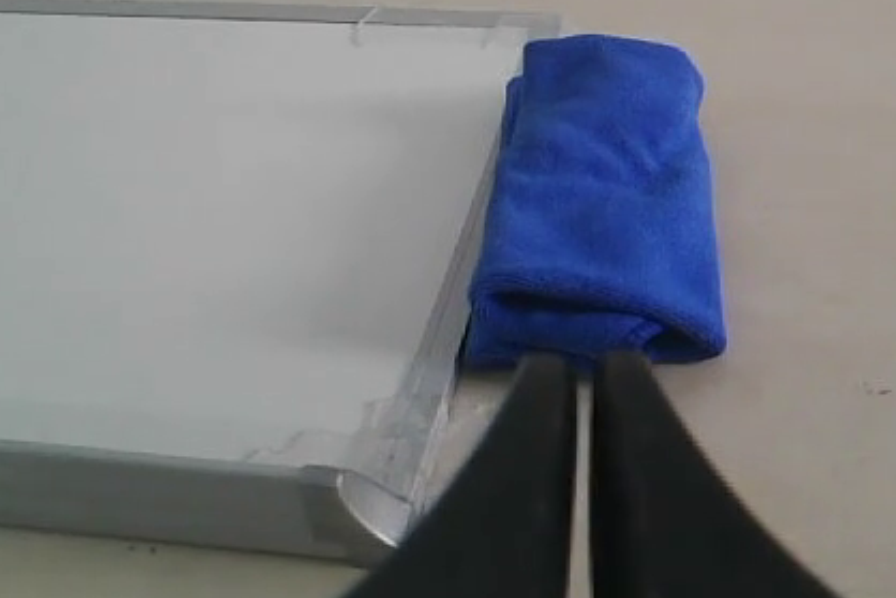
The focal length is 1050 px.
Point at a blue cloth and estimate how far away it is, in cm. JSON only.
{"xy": [596, 264], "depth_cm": 34.1}
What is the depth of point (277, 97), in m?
0.49
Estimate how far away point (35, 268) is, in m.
0.40
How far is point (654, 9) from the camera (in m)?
0.55
